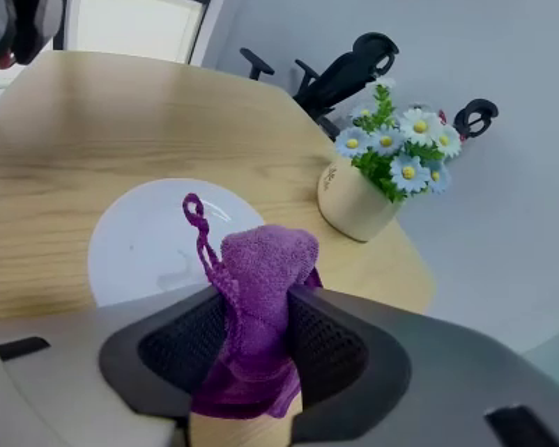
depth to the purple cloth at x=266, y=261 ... 4 in.
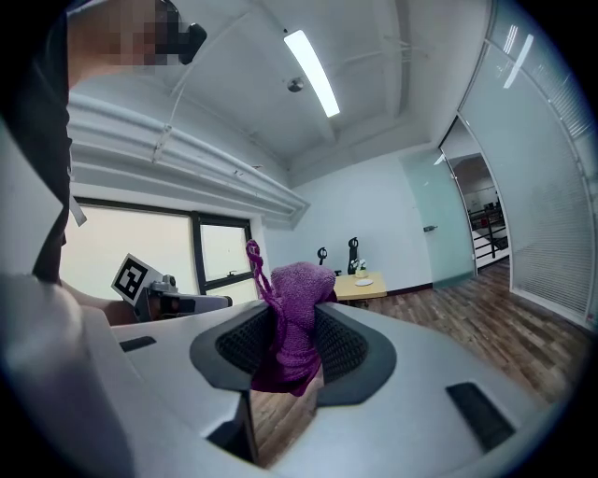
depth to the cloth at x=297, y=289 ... 4 in.
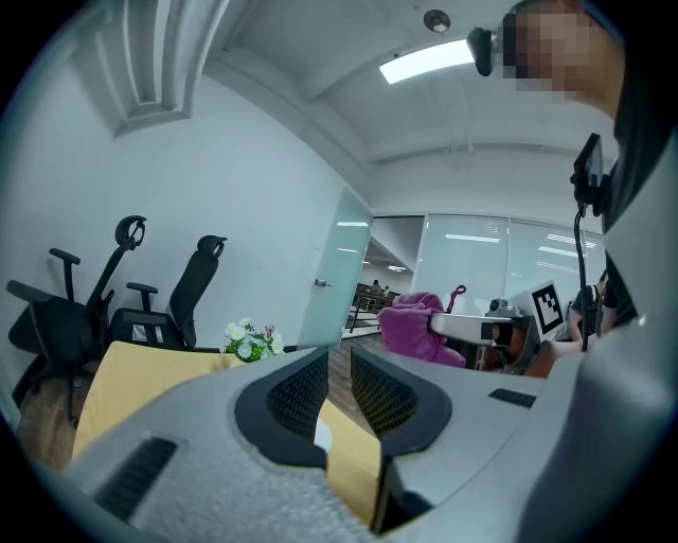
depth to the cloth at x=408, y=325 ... 6 in.
